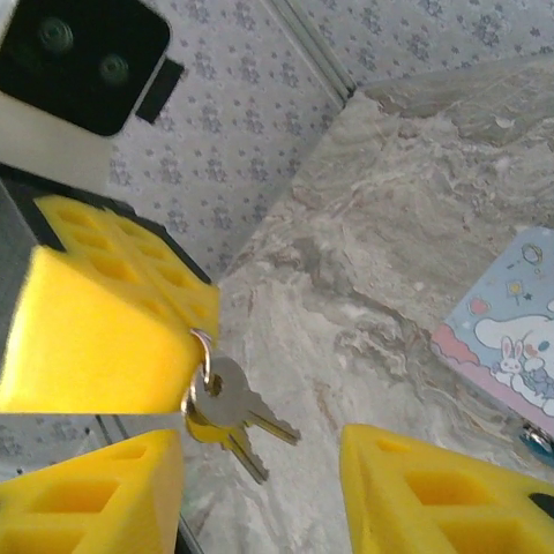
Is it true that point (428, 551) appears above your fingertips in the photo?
No.
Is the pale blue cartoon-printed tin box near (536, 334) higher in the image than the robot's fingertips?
Yes.
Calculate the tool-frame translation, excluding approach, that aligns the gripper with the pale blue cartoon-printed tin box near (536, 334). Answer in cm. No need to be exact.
Go 19 cm right and 9 cm down.
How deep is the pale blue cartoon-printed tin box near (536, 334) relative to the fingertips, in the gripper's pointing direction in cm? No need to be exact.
The pale blue cartoon-printed tin box: 19 cm.
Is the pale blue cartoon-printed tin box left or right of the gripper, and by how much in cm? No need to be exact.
Approximately 19 cm right.
